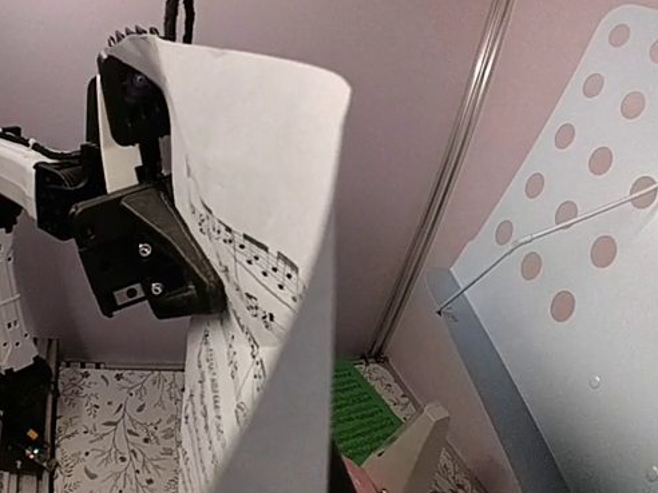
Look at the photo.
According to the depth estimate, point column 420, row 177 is 93.1 cm from the camera.
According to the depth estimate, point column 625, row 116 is 24.1 cm from the camera.
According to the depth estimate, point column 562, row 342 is 25.1 cm from the camera.
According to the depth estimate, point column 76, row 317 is 76.9 cm from the camera.
